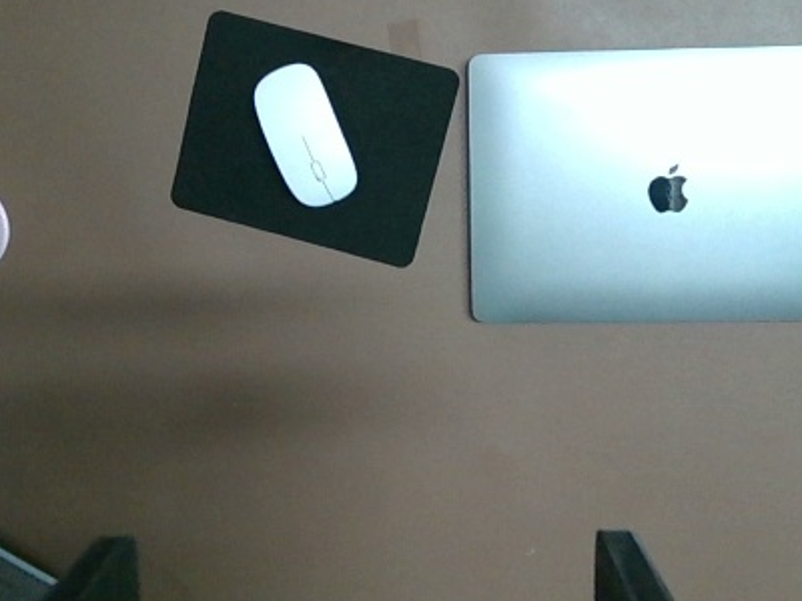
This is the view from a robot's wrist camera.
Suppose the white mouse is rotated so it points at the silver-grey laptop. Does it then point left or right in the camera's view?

Right.

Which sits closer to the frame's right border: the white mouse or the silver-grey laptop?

The silver-grey laptop.

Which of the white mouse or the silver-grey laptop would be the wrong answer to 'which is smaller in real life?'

The silver-grey laptop.

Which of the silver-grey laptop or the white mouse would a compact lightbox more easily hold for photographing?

The white mouse.

